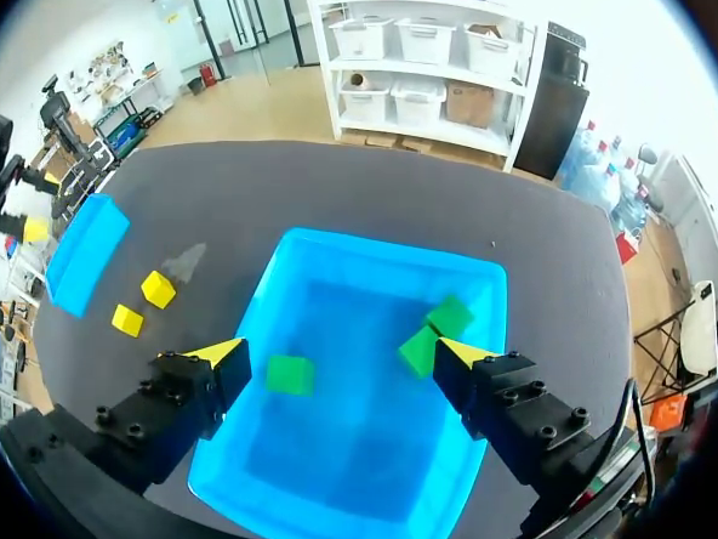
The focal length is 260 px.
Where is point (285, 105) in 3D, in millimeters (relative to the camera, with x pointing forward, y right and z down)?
(1923, -666, -1493)

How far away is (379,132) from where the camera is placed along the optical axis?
142.6 cm

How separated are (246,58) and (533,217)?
3957mm

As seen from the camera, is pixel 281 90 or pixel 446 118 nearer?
pixel 446 118

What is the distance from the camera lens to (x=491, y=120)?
48.74 inches

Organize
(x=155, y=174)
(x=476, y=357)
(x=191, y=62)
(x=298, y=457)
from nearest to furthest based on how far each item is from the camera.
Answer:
(x=476, y=357)
(x=298, y=457)
(x=155, y=174)
(x=191, y=62)

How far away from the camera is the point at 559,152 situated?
102.5 cm

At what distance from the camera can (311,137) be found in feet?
5.23

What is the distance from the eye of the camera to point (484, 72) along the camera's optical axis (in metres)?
0.85

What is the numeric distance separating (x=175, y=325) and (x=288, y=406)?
0.17 m

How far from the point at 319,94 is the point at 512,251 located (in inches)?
95.04

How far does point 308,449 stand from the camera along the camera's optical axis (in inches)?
6.82

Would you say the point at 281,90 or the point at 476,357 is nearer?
the point at 476,357

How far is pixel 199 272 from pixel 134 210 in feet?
0.99

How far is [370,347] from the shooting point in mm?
211

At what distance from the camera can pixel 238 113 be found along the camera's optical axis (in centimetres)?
199.0

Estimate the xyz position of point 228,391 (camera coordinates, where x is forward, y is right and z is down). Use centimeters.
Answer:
(8.5, -5.2, 5.0)

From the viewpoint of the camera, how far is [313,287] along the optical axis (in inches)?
9.51

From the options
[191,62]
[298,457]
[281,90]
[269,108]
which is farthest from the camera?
[191,62]

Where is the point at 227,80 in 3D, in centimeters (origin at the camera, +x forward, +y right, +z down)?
(275.1, -201.9, -286.9)

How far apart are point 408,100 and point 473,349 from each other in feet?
4.60

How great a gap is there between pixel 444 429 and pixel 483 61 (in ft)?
4.49

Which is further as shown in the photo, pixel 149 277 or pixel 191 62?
pixel 191 62
